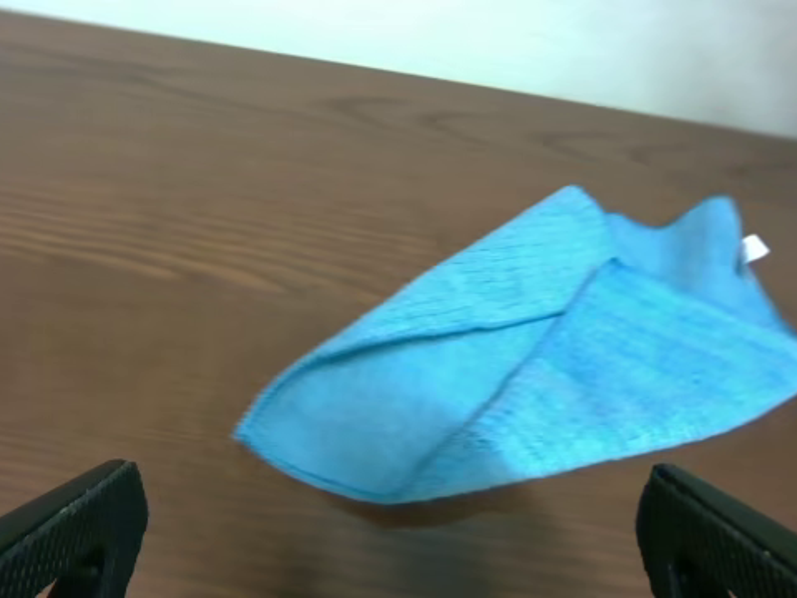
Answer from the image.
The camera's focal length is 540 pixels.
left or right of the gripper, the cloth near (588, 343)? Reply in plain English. For alignment with the cloth near (588, 343), the direction of travel is right.
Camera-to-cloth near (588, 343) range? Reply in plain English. The camera is separated from the cloth near (588, 343) by 308 millimeters.
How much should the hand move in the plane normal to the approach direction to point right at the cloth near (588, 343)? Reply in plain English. To line the gripper up with the cloth near (588, 343) in its own frame, it should move 115 millimeters right and 85 millimeters down.
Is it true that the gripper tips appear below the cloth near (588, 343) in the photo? Yes.
